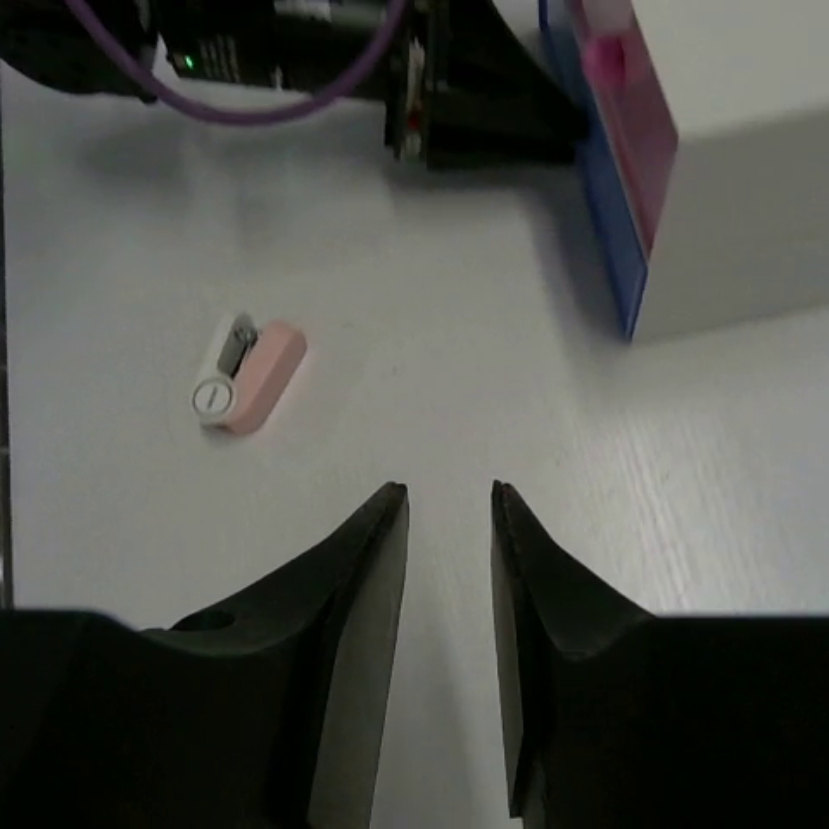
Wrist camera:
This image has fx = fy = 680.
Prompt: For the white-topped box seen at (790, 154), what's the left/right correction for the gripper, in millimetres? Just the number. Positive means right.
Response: +108

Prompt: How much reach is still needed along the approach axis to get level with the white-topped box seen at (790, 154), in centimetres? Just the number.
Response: 12.6

